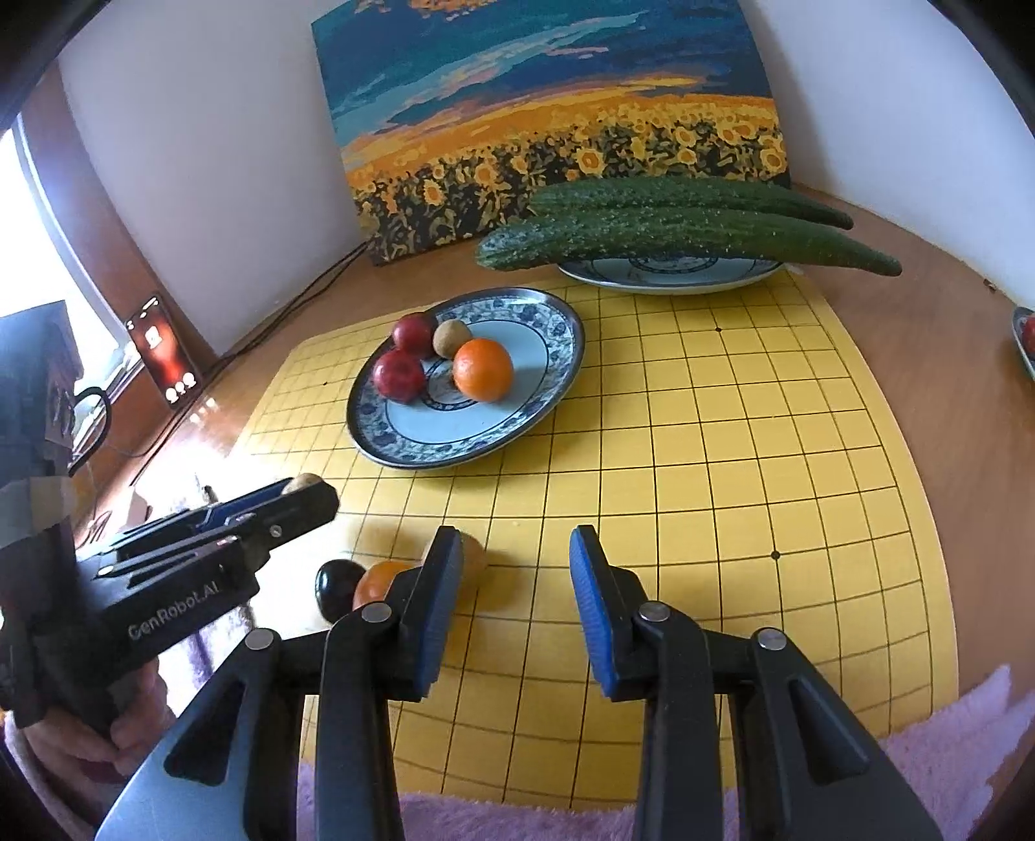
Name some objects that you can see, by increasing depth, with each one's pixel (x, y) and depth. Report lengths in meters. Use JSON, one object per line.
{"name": "orange fruit", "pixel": [374, 585], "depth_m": 0.134}
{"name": "black round object", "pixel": [336, 581], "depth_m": 0.145}
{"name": "yellow grid board", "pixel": [737, 452], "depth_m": 0.156}
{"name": "orange fruit", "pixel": [482, 371], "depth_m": 0.194}
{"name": "green cucumber", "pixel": [663, 233], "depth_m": 0.199}
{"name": "blue floral plate", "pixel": [687, 275], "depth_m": 0.232}
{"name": "blue floral plate", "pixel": [543, 337], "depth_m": 0.235}
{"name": "green cucumber", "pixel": [589, 194], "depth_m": 0.282}

